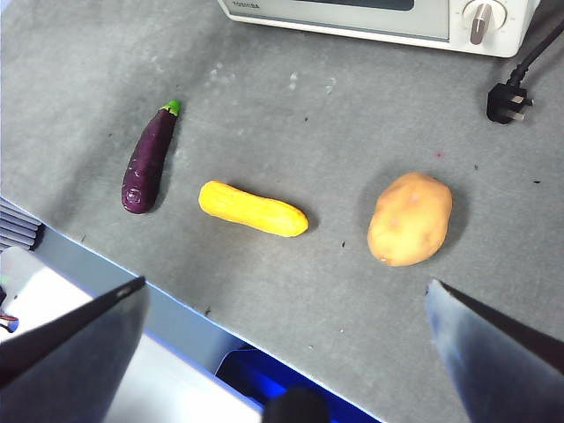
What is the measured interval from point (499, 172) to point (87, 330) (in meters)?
0.377

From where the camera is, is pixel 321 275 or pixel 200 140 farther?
pixel 200 140

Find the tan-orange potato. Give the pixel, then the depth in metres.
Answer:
(410,219), 0.329 metres

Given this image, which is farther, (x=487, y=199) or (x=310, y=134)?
(x=310, y=134)

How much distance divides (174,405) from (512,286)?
13.33 inches

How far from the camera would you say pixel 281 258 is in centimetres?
41.9

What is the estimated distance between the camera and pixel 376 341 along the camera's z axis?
0.361m

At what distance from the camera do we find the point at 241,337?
405 mm

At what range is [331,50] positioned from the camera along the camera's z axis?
49.0cm

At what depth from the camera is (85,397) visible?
0.095m

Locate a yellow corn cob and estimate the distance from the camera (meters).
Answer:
(253, 209), 0.412 meters

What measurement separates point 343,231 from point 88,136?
0.415m

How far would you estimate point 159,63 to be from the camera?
1.936 ft

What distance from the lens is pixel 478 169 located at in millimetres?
382

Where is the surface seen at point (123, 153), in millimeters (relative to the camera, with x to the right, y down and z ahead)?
(-228, -78, 551)

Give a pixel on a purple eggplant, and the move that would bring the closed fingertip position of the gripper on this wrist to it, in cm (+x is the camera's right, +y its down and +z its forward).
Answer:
(151,159), offset (-17.1, -8.9, 35.9)

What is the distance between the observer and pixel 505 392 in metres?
0.094

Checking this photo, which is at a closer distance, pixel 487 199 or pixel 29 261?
pixel 487 199

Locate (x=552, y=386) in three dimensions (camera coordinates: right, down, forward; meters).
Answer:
(0.053, 0.035, 0.079)

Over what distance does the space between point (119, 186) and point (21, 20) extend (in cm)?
50.8
